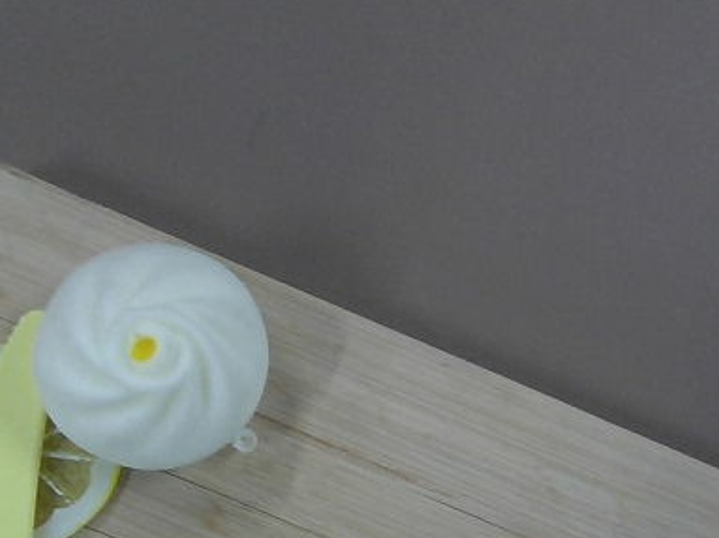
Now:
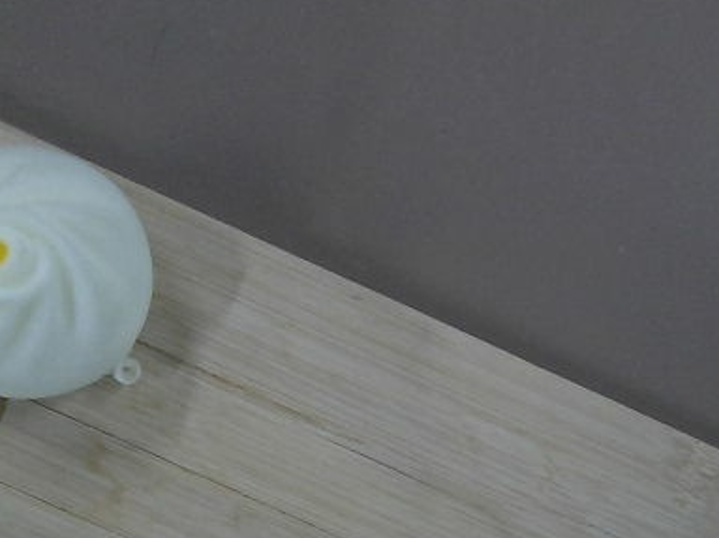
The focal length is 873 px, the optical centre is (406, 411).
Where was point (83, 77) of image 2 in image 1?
[186, 167]
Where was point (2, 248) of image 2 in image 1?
[151, 343]
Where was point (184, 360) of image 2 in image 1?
[291, 426]
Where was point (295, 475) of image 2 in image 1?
[393, 528]
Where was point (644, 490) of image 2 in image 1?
[706, 532]
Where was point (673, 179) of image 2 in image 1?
out of view
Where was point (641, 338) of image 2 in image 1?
[696, 392]
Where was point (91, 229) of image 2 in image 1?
[222, 320]
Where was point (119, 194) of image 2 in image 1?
[239, 283]
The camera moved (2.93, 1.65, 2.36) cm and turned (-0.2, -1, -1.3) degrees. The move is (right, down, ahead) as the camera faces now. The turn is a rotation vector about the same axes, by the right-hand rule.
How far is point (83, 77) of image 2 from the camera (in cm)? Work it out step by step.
In image 1: (186, 167)
Lens distortion: small
Without the rotation = (186, 167) rotated by (0.2, 1, 1.3) degrees = (208, 160)
Parallax in x = 208 - 83 = 125 px
Pixels from centre = 208 - 406 = -198 px
Depth = (focal length * move right - pixels from centre * move ahead) / parallax = (873 * 2.93 - (-198) * 2.36) / 125 = (2557.89 - (-467.28)) / 125 = 3025.17 / 125 = 24.2 cm
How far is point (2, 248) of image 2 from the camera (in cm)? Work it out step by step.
In image 1: (151, 343)
Lens distortion: small
Without the rotation = (151, 343) rotated by (0.2, 1, 1.3) degrees = (169, 335)
Parallax in x = 169 - 2 = 167 px
Pixels from centre = 169 - 406 = -237 px
Depth = (focal length * move right - pixels from centre * move ahead) / parallax = (873 * 2.93 - (-237) * 2.36) / 167 = (2557.89 - (-559.32)) / 167 = 3117.21 / 167 = 18.7 cm
